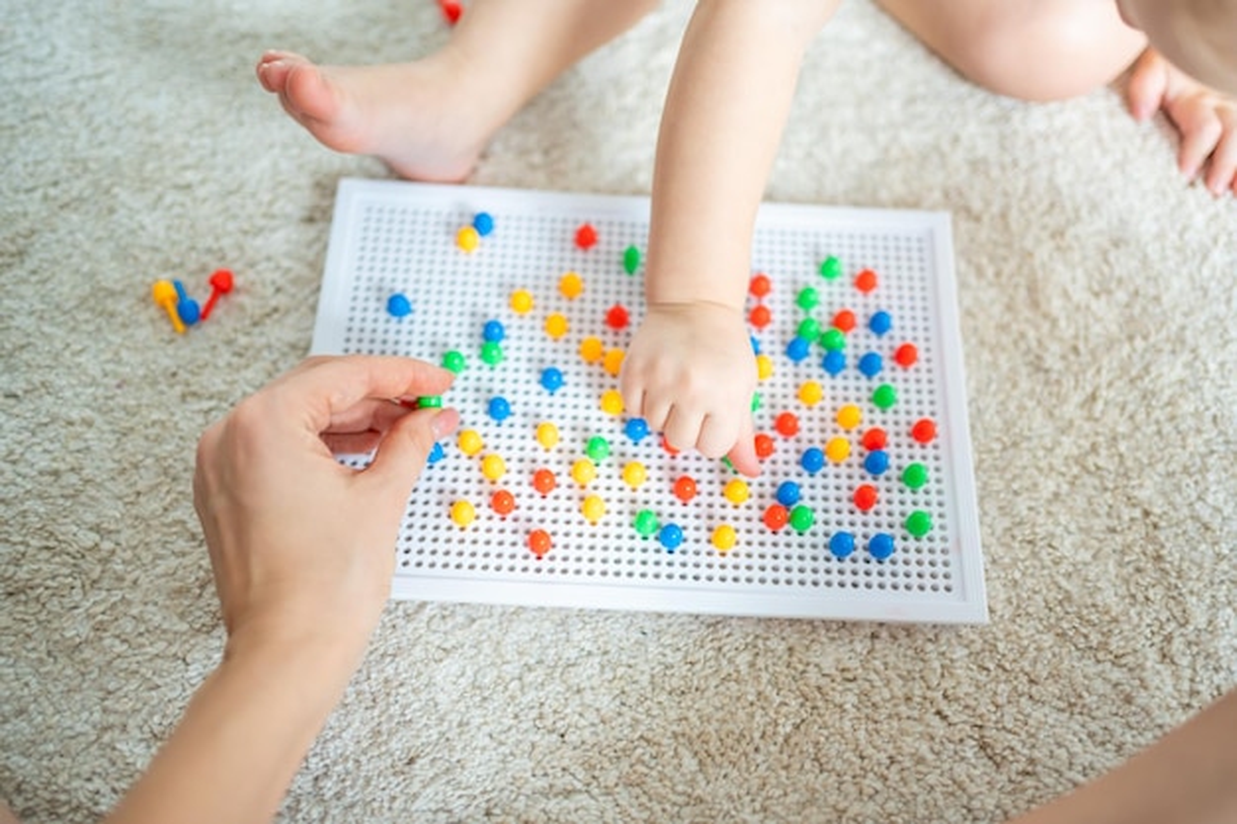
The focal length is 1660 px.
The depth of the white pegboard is 66.8 cm.
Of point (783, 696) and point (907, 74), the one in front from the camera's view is point (783, 696).
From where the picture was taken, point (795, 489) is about 67.0 cm away.
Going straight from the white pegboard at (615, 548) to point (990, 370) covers 18.4 cm.
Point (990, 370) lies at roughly 71.6 cm from the camera.
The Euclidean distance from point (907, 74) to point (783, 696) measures 31.2 cm.
